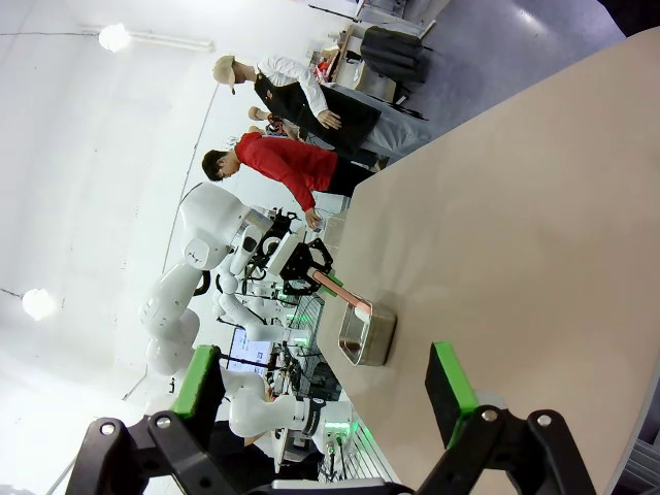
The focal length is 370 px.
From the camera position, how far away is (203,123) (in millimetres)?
4302

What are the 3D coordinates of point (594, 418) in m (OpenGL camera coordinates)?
(0.219, -0.138, -0.235)

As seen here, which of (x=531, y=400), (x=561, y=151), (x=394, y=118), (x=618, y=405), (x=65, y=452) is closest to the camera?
(x=618, y=405)

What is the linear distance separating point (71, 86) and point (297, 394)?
475.4cm

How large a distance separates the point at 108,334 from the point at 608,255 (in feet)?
16.312

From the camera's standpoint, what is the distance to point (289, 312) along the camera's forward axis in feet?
10.185

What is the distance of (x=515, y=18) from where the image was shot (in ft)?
6.195

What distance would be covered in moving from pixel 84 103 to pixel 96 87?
27.2 cm

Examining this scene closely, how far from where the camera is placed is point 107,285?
4028 mm

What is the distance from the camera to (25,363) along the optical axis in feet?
11.568

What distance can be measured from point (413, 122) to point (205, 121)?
3165 mm

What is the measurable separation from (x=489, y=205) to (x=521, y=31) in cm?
209.5

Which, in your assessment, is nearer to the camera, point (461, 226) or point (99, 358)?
point (461, 226)

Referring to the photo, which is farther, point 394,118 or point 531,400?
point 394,118

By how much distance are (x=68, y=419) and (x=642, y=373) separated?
441.2 centimetres

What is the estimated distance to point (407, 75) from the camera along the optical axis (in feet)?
11.201

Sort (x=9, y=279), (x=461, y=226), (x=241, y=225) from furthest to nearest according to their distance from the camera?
(x=9, y=279) → (x=241, y=225) → (x=461, y=226)

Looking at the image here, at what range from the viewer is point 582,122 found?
0.327 meters

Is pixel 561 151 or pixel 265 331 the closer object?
pixel 561 151

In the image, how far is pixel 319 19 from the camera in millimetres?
3890

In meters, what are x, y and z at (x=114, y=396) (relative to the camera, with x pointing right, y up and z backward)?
(-2.610, -1.722, -3.711)

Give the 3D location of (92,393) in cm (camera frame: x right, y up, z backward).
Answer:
(-288.4, -168.6, -360.0)

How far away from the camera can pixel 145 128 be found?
4.103 m
